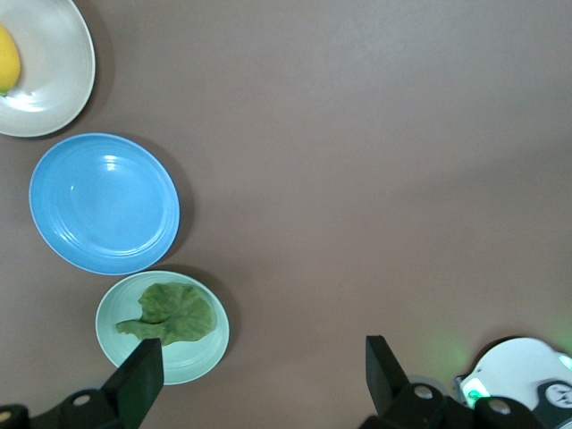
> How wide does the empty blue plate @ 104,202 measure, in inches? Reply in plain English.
The span of the empty blue plate @ 104,202 from edge to edge is 7.7 in.
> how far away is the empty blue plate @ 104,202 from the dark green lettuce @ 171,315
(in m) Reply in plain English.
The straight-line distance between the dark green lettuce @ 171,315 and the empty blue plate @ 104,202 is 0.193 m.
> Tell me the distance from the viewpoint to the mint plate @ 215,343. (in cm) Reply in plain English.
Looking through the camera, the mint plate @ 215,343 is about 53.9 cm away.
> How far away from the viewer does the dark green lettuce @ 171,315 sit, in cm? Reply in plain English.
In camera coordinates, the dark green lettuce @ 171,315 has a depth of 52.7 cm.
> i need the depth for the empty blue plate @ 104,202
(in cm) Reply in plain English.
The depth of the empty blue plate @ 104,202 is 48.0 cm.
